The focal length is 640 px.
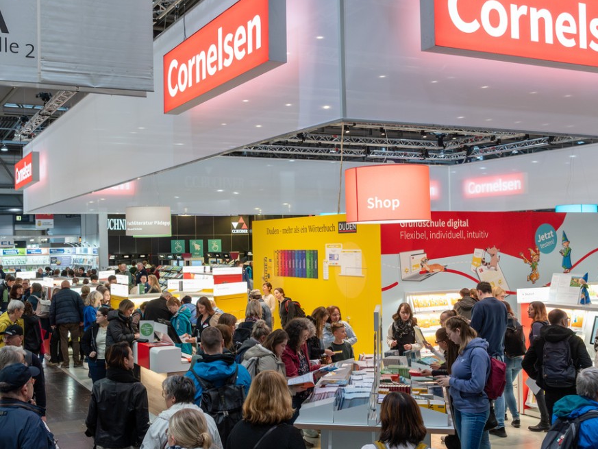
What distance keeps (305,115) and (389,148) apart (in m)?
14.5

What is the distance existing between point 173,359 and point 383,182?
262cm

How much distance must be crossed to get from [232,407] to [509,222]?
848 cm

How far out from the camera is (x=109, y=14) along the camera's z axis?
448cm

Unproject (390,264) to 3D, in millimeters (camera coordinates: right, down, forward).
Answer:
(1404, 616, 9936)

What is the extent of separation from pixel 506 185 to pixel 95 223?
20.8m

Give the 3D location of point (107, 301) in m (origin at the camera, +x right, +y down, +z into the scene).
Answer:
(-3.01, 1.22, 9.82)

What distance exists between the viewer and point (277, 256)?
12173 mm

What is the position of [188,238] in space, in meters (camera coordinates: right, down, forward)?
(-4.92, 0.61, 27.87)

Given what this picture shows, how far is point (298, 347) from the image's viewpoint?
205 inches

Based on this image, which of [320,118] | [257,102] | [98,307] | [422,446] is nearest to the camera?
[422,446]

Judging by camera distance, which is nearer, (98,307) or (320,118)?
(320,118)

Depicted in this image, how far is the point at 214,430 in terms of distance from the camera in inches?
127

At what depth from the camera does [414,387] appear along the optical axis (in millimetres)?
4857

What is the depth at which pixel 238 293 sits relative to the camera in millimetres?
13372

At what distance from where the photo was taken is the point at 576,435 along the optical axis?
128 inches

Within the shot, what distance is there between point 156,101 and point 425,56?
386 cm

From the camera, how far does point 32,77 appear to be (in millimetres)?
4233

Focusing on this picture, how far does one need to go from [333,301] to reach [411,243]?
5.32ft

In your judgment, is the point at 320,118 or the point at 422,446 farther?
the point at 320,118

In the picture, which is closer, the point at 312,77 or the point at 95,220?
the point at 312,77

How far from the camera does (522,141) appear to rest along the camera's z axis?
1691 cm

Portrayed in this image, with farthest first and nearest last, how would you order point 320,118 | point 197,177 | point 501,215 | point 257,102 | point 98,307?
1. point 197,177
2. point 501,215
3. point 98,307
4. point 257,102
5. point 320,118
